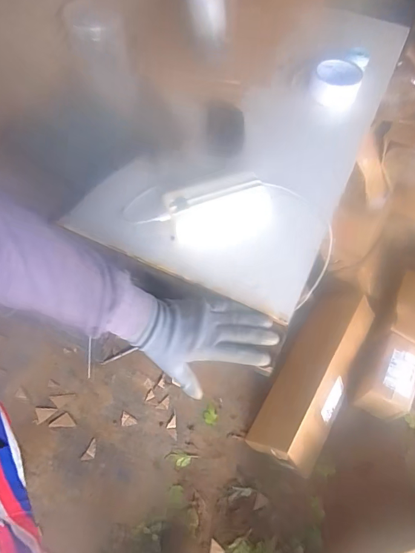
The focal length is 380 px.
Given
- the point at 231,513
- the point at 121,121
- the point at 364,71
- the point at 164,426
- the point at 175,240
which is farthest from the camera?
the point at 164,426

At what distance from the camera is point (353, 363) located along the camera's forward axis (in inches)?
46.93

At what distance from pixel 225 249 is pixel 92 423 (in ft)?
2.868

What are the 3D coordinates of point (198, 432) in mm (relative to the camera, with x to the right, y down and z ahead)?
(-26, 463, 1132)

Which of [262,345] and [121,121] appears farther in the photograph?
[121,121]

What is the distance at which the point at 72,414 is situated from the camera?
1178 mm

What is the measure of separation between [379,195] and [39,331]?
1.111 metres

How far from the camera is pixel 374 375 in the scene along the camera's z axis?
1140 millimetres

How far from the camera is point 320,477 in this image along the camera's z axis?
1069mm

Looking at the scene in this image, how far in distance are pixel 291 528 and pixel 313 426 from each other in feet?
0.865

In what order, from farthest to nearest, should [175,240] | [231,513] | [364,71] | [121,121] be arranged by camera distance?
[231,513] > [364,71] > [121,121] > [175,240]

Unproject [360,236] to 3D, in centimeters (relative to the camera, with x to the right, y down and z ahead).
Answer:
(47.0, -12.3, 117.2)

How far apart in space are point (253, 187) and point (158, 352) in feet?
0.921

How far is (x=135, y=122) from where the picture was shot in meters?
0.653

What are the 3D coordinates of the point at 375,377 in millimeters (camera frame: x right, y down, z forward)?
(499, 299, 1137)

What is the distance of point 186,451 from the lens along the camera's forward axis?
3.664ft

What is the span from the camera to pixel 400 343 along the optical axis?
116.8 cm

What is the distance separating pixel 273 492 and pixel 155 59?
111.0cm

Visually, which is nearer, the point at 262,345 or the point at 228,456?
the point at 262,345

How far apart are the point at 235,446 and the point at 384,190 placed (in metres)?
0.841

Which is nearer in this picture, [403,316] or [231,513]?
[231,513]

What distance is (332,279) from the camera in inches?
50.78

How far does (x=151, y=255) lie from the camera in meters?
0.553
